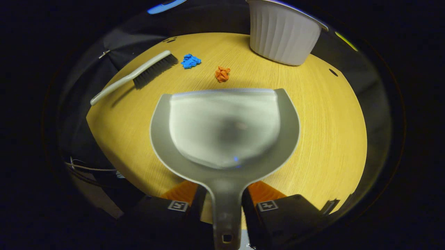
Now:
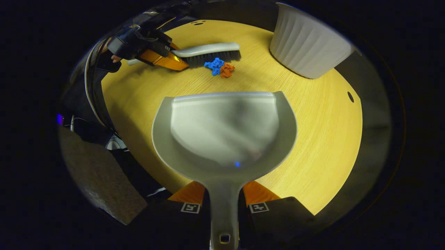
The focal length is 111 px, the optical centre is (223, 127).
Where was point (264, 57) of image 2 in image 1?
[250, 56]
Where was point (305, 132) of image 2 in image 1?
[318, 114]
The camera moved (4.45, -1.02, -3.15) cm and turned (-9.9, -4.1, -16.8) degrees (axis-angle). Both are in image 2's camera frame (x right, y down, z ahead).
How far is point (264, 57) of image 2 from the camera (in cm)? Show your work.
Match in image 1: (250, 56)
Lens distortion: too large to triangulate
Depth by eye ≈ 22.3 cm
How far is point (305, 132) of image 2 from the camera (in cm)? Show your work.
Match in image 1: (318, 114)
Lens distortion: too large to triangulate
Depth by eye ≈ 17.8 cm
